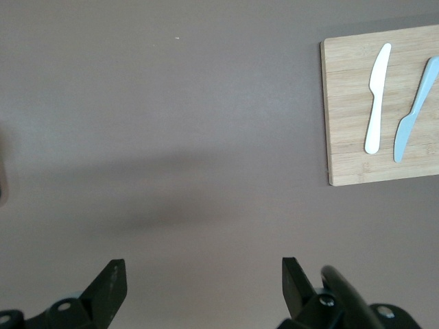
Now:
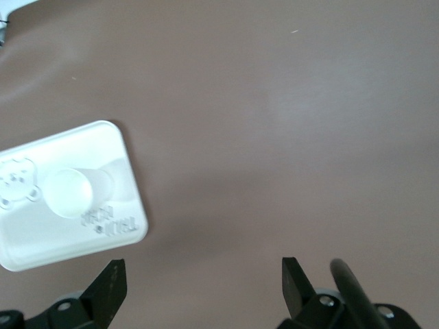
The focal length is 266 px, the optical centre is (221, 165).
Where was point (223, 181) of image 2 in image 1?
[85, 167]
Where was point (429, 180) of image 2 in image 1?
[267, 202]
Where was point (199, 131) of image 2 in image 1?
[67, 112]
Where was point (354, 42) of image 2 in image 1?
[228, 63]
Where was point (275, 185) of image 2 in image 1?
[133, 180]
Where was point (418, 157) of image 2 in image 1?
[262, 180]
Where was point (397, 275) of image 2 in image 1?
[226, 278]
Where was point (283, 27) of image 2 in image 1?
[166, 30]
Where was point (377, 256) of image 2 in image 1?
[213, 260]
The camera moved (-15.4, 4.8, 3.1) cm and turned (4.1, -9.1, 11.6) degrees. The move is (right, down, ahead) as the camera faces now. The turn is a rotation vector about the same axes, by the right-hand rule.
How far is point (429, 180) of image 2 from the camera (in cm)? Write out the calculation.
Same point in image 1: (267, 202)
Lens distortion: small
Without the rotation = (267, 202) rotated by (-4.1, 9.1, -11.6) degrees = (322, 209)
Shift in x = 322 - 429 = -107 px
Pixels from centre = 322 - 221 = 101 px
Depth = (focal length × move right - pixels from centre × move ahead) / shift = (266 × (-15.4) - 101 × 3.1) / (-107) = (-4096.4 - 313.1) / (-107) = -4409.5 / (-107) = 41.2 cm
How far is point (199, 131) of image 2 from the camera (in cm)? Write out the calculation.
Same point in image 1: (67, 112)
Lens distortion: small
Without the rotation = (67, 112) rotated by (-4.1, 9.1, -11.6) degrees = (115, 160)
Shift in x = 115 - 199 = -84 px
Pixels from centre = 115 - 221 = -106 px
Depth = (focal length × move right - pixels from centre × move ahead) / shift = (266 × (-15.4) - (-106) × 3.1) / (-84) = (-4096.4 - (-328.6)) / (-84) = -3767.8 / (-84) = 44.9 cm
